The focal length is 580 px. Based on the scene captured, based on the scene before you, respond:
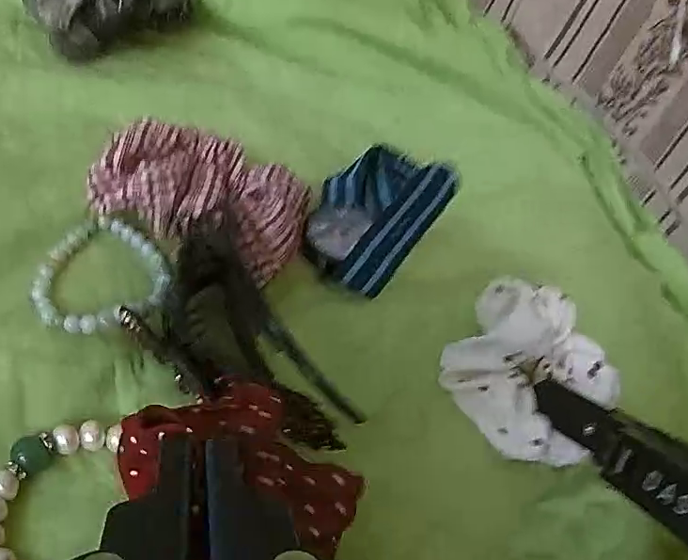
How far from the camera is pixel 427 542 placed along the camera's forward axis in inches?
7.62

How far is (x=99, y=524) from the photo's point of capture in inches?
5.73

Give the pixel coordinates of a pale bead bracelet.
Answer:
(92,276)

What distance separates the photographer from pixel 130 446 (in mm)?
132

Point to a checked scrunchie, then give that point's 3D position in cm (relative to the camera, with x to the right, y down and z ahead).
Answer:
(195, 191), at (-5.7, -3.5, 21.9)

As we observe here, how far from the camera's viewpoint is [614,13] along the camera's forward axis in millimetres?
469

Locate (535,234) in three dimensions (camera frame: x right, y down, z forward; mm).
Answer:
(126, -29, 364)

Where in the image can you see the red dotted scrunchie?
(299, 502)

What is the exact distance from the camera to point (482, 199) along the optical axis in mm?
362

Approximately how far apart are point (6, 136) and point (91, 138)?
41 millimetres

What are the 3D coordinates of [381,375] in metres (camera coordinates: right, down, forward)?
(0.016, 0.038, 0.234)

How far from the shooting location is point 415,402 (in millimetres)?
234

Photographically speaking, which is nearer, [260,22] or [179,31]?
[179,31]

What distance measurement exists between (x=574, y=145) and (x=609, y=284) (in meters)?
0.166

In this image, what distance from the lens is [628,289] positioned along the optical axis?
1.293 ft

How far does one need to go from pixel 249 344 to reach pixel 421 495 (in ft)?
0.284

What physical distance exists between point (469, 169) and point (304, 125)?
0.387 ft

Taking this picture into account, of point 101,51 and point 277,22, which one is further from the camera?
point 277,22

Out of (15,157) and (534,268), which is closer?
(15,157)

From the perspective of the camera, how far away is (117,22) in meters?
0.283
